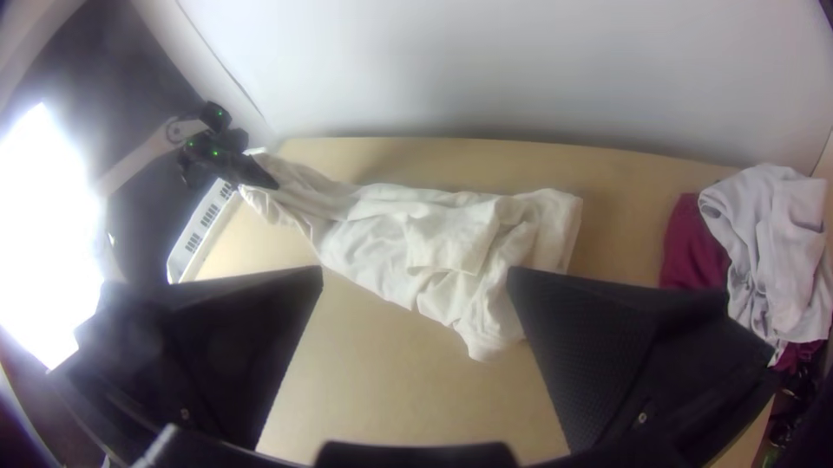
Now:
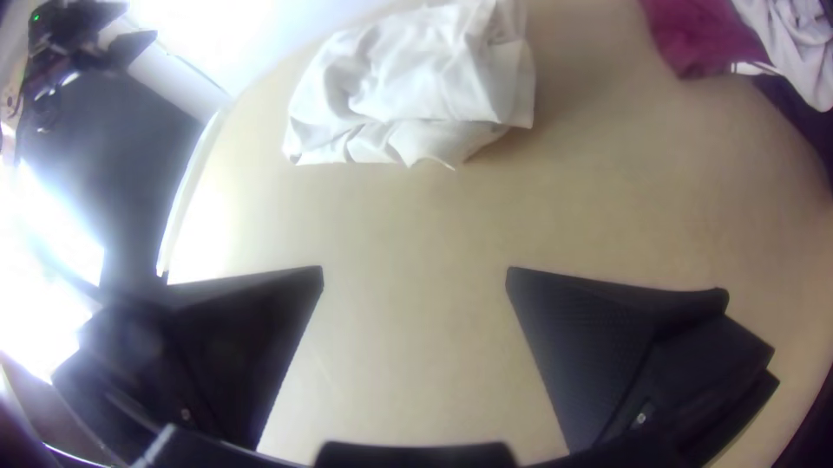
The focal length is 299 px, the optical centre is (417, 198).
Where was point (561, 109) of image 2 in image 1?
hidden
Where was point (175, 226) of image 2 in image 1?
[200, 255]
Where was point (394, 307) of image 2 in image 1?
[435, 426]
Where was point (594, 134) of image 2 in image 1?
hidden
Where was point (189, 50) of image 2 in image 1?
[241, 72]
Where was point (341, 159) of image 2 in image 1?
[408, 308]
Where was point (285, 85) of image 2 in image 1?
[344, 174]
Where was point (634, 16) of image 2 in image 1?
[657, 250]
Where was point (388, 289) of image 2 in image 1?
[433, 414]
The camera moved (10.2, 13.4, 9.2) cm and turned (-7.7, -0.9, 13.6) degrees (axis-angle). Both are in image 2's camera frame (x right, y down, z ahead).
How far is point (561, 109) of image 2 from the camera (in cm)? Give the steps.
In image 1: hidden, so can't triangulate
Depth: about 20.7 cm
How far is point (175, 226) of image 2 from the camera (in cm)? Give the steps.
In image 1: (200, 255)
Lens distortion: too large to triangulate
Depth: about 62.6 cm
